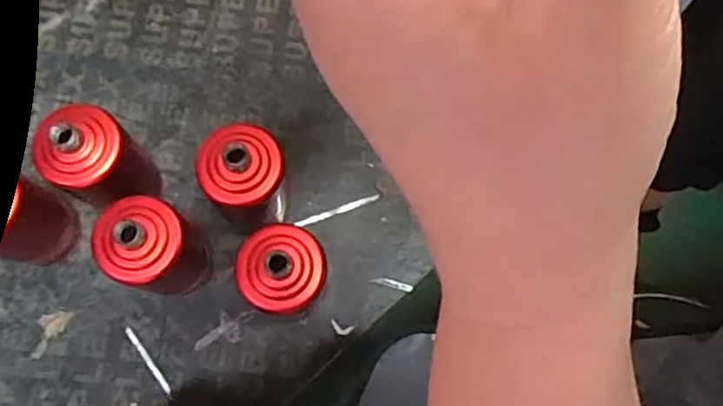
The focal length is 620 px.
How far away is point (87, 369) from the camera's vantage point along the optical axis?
692mm

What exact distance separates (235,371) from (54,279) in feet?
0.77

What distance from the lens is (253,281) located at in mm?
563

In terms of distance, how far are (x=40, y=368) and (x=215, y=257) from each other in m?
0.23

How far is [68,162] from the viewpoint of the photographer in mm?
576

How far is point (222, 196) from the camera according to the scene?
1.899 ft

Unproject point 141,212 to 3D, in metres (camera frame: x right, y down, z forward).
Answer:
(-0.200, 0.008, 0.567)

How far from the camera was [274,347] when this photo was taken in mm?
698

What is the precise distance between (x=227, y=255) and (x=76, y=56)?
31.7 cm

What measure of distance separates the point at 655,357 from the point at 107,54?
687mm

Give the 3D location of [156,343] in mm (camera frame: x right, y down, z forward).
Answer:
(-231, 158, 704)

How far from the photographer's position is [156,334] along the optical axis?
706 mm

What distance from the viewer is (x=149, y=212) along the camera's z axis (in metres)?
0.57

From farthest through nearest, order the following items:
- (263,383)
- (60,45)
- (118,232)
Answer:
(60,45) > (263,383) > (118,232)

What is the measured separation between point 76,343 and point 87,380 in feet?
0.14

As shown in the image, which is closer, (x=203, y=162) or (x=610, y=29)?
(x=610, y=29)

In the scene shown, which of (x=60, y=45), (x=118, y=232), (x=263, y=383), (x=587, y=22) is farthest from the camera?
(x=60, y=45)

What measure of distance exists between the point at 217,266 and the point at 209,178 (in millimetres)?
159

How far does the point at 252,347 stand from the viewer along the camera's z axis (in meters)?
0.70

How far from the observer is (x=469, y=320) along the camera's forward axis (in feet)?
0.46

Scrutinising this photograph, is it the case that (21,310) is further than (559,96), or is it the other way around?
(21,310)

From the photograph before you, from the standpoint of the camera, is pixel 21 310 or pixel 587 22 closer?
pixel 587 22

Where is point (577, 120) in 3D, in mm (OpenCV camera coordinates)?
(38, -15, 110)
